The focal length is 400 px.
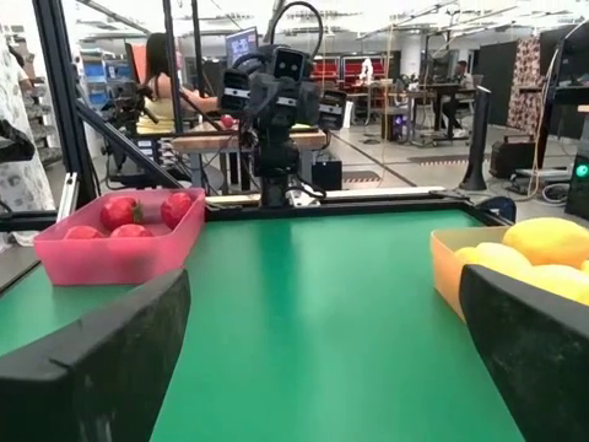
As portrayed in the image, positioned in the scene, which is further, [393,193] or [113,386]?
[393,193]

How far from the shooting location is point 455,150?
204.36 inches

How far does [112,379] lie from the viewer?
3.02 inches

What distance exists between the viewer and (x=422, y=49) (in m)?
4.993

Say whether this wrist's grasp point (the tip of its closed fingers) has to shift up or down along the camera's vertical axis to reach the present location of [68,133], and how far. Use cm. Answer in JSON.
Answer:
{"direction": "up", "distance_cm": 17.8}

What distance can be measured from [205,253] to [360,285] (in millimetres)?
248

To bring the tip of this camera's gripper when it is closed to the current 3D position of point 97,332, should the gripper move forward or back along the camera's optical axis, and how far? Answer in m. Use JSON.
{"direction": "back", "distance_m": 0.038}

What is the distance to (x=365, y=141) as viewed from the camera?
535.9 centimetres

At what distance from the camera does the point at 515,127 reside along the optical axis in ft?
14.416

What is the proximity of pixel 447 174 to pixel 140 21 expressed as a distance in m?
3.721

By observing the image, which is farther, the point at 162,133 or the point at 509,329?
the point at 162,133

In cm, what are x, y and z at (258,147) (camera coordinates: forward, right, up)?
(71.4, -6.5, 13.0)

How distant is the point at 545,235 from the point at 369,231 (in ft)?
1.015

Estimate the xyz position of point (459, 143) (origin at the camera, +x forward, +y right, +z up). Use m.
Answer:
(5.610, 2.276, 1.078)

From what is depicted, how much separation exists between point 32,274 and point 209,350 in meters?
0.344

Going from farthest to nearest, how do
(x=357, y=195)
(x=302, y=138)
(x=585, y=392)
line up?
1. (x=302, y=138)
2. (x=357, y=195)
3. (x=585, y=392)

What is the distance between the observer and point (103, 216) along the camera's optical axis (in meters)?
0.673

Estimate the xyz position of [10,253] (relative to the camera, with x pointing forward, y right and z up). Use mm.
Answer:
(3071, -2252, -258)

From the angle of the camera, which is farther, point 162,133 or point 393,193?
point 162,133

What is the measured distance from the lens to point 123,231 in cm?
53.9

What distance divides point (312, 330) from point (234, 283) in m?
0.146

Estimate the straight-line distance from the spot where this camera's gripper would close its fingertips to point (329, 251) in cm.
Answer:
50.9

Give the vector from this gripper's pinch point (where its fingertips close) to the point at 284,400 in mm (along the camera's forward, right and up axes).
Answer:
(210, -15, -125)

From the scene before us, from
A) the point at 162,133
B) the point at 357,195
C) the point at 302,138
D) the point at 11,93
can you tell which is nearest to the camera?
the point at 357,195

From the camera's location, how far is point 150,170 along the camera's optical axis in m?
0.751

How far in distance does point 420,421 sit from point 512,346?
9.77 inches

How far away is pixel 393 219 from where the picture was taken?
0.752 meters
